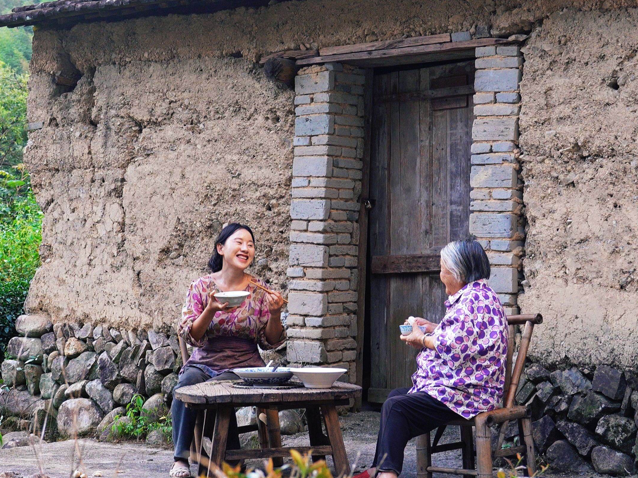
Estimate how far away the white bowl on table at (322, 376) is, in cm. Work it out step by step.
Endpoints: (290, 370), (347, 370)
Actual size ≈ 27.7 cm
Size in the image = 347 - 290 = 57 px
Focal length ≈ 1040 px
Depth = focal length · actual size / size in the image = 1040 · 27.7 / 57 = 505.4 cm
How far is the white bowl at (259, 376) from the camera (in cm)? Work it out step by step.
Endpoints: (233, 372), (292, 372)
Actual size ≈ 29.2 cm
Size in the image = 292 - 233 = 59 px
Depth = focal length · actual size / size in the image = 1040 · 29.2 / 59 = 514.7 cm
